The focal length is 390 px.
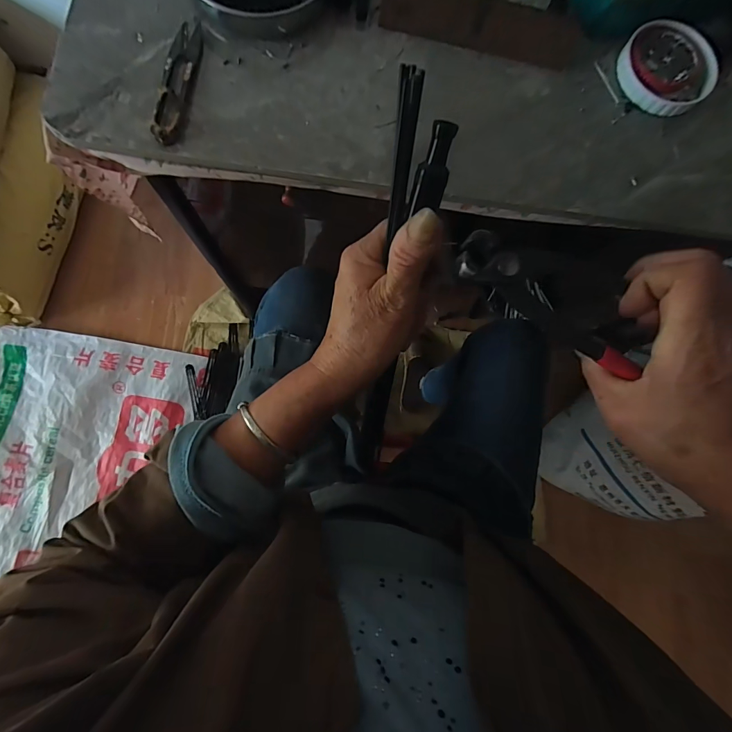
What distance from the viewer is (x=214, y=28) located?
35.8 cm

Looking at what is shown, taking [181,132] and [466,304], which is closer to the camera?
[181,132]

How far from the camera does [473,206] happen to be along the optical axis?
0.37 m

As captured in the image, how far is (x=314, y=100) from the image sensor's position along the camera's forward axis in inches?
14.05

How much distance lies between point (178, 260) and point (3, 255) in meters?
0.38

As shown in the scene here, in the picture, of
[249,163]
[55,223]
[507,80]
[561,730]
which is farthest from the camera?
[55,223]

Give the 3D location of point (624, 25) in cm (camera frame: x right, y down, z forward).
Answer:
(25.2, -33.1, 38.6)

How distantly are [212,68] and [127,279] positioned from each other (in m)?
0.93

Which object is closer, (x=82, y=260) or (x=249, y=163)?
(x=249, y=163)

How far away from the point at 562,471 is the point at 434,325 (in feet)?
1.73

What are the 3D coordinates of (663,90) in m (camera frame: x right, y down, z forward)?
(0.287, -0.266, 0.383)

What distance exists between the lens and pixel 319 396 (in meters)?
0.25

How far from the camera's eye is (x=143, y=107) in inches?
13.32

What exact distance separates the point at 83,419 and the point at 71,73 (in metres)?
0.93

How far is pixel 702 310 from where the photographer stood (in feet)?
0.62

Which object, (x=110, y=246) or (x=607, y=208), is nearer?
(x=607, y=208)

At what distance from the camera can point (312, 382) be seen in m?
0.25

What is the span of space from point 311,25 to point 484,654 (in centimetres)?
49.9

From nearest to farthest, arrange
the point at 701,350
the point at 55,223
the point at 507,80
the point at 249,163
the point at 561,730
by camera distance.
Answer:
the point at 561,730 → the point at 701,350 → the point at 249,163 → the point at 507,80 → the point at 55,223

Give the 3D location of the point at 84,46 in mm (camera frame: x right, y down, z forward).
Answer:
(-243, -276, 342)

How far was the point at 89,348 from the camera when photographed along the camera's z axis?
1.06 m

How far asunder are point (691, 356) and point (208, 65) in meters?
0.43

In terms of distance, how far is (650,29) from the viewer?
394 mm
